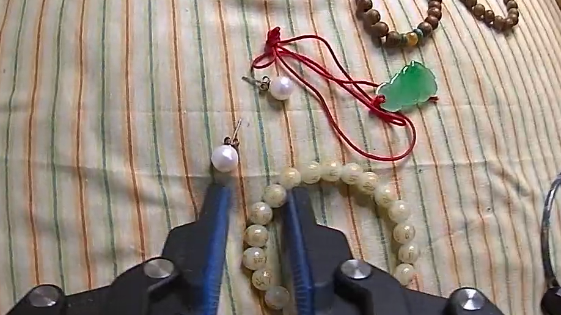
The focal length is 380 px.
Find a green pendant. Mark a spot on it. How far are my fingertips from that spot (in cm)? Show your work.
Where the fingertips would meet: pixel (253, 200), depth ≈ 13.1 cm
Green pendant: pixel (410, 87), depth ≈ 14.0 cm
Ahead = object depth - fingertip depth = 14.0 - 13.1 = 0.9 cm
Right of the fingertips ≈ 6.2 cm
Down from the fingertips ≈ -4.1 cm
Total distance = √(ahead² + right² + down²) = √(0.9² + 6.2² + (-4.1)²) = 7.5 cm
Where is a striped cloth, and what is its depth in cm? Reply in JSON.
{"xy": [3, 87], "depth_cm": 11.8}
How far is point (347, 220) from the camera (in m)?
0.121
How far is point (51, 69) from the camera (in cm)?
12.4
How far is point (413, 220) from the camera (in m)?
0.124
